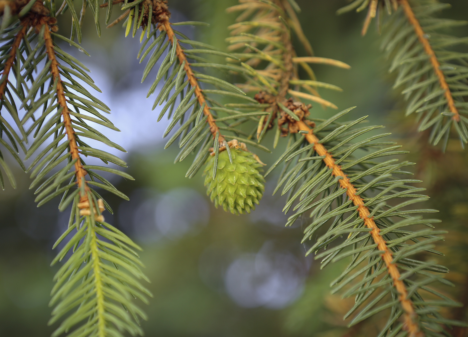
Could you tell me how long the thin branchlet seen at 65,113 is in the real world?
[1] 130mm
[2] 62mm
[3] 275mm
2

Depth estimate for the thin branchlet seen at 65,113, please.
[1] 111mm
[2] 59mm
1

